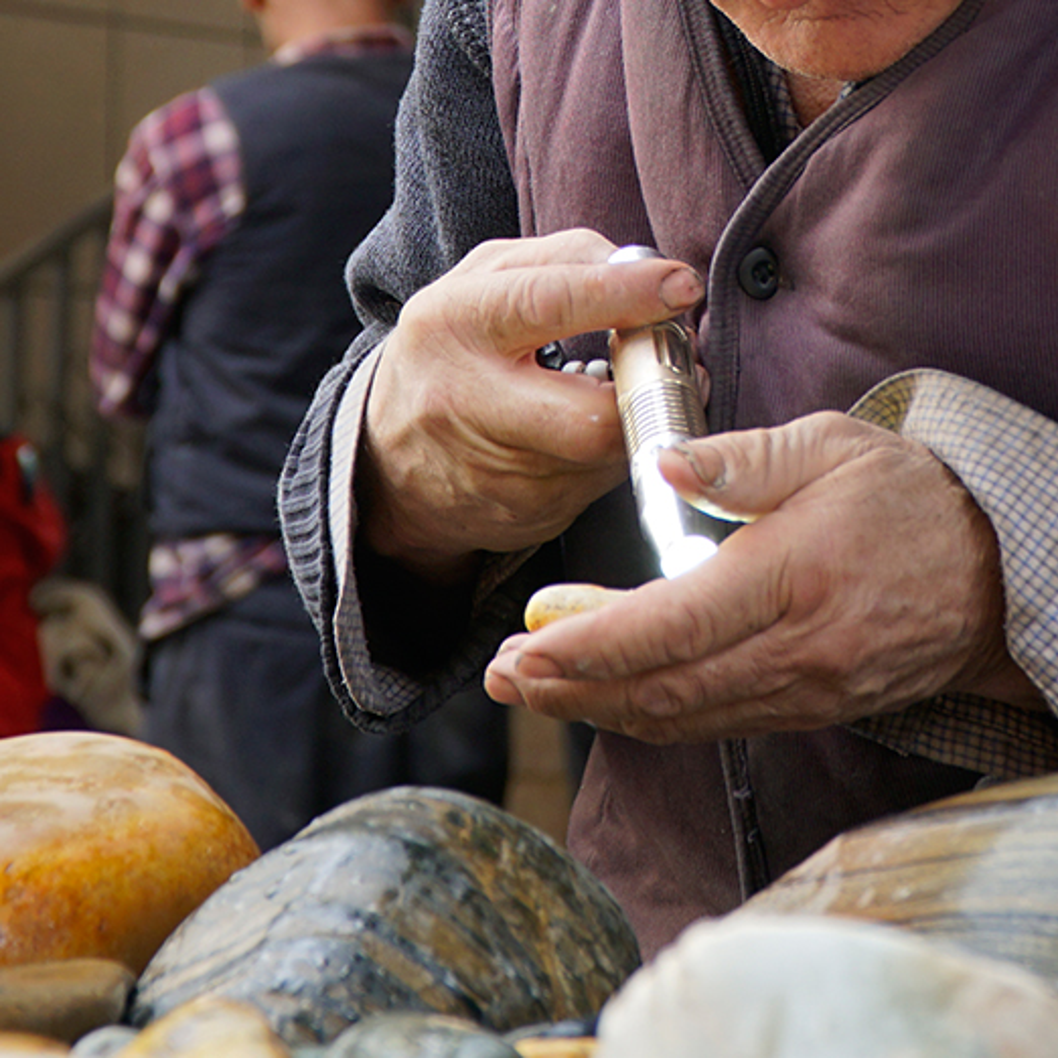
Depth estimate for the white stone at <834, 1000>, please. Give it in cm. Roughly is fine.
52 centimetres
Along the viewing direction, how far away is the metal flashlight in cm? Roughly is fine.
78 centimetres
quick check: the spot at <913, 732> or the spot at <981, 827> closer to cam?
the spot at <981, 827>
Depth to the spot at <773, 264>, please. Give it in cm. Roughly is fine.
87 centimetres
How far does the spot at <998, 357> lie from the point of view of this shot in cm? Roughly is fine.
85 centimetres
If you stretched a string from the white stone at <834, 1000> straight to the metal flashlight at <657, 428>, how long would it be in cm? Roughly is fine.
30 centimetres
